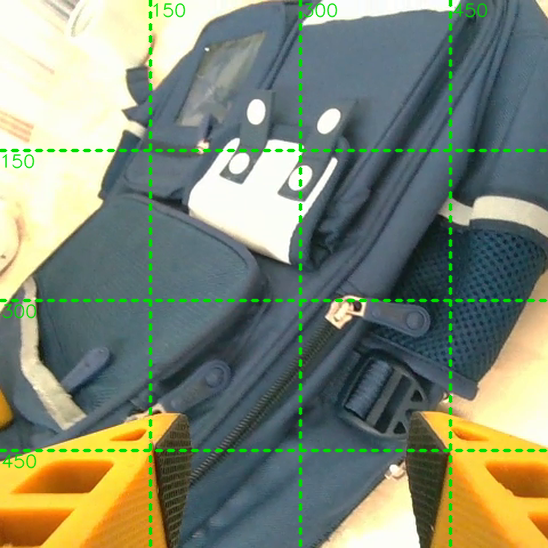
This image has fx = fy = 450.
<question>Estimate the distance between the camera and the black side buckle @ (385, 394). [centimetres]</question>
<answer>19.1</answer>
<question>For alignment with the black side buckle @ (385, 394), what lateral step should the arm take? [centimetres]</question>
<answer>3.6 right</answer>
